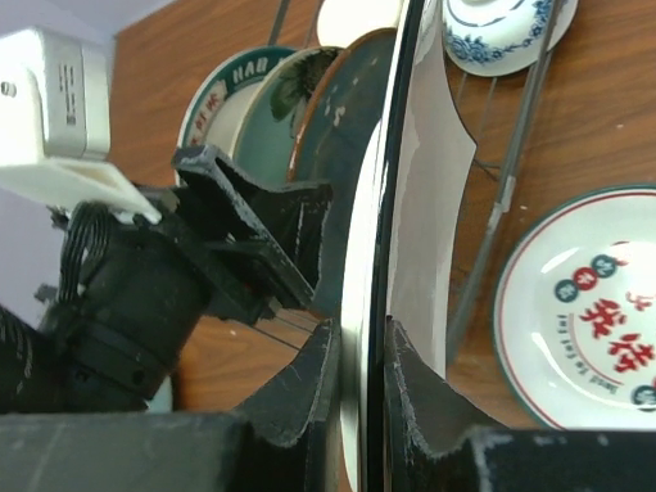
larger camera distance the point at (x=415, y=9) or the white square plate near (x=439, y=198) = the white square plate near (x=439, y=198)
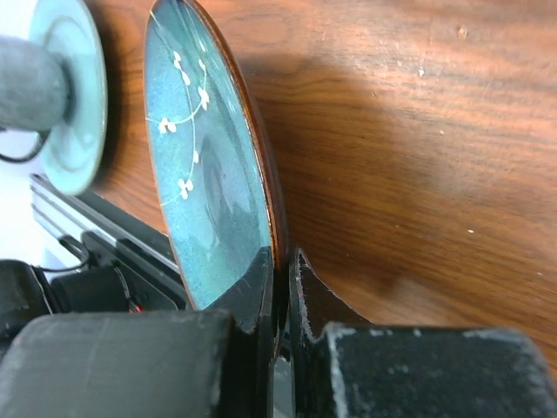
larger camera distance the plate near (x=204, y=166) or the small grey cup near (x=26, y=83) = the small grey cup
